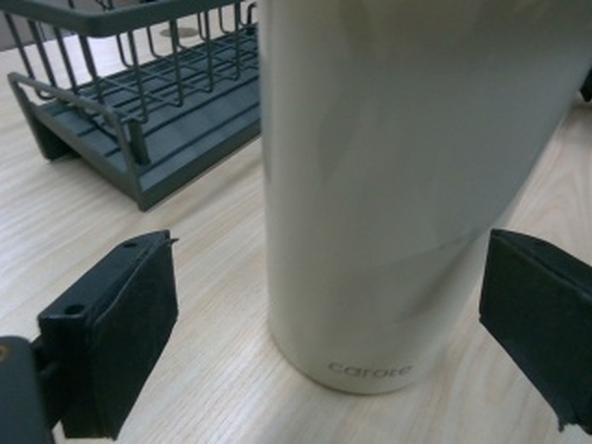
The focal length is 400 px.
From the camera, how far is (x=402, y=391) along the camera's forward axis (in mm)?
157

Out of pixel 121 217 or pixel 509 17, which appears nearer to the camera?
pixel 509 17

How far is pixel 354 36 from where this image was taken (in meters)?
0.077

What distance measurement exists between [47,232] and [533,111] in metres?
0.229

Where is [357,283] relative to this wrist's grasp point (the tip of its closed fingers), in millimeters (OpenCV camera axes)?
(8, 10, 3)

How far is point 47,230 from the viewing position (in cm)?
21.7

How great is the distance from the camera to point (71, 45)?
17.80 inches

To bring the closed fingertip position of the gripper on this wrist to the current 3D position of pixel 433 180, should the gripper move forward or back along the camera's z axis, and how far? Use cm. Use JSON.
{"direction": "back", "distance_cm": 2.2}

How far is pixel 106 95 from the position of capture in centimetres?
27.0

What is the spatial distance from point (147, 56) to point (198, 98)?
0.197 metres

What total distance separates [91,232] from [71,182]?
54 millimetres

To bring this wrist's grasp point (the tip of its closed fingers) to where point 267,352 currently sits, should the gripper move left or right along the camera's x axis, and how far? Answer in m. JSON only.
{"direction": "left", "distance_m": 0.022}

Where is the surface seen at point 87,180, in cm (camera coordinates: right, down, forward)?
(-13.2, -2.6, 25.4)

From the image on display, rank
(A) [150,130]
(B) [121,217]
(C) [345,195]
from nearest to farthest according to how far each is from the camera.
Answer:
(C) [345,195]
(B) [121,217]
(A) [150,130]

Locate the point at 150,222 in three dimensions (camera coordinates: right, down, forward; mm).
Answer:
(-81, 1, 225)

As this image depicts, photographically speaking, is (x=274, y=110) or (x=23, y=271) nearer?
(x=274, y=110)

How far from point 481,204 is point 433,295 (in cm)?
3.4

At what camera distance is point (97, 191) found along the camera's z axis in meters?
0.245

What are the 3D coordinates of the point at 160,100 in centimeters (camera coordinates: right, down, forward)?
(-9.2, -8.2, 27.2)

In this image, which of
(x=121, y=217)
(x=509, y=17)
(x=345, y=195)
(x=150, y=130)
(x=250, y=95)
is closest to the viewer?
(x=509, y=17)

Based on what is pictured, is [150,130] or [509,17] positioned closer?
[509,17]

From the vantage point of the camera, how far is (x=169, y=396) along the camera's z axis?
0.496 feet

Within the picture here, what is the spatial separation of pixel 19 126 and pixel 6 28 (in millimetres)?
1553

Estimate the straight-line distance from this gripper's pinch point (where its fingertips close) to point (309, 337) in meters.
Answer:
0.044

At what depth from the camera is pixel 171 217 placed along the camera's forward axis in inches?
9.02

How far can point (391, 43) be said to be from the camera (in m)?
0.075

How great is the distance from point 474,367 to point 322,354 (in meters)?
0.070
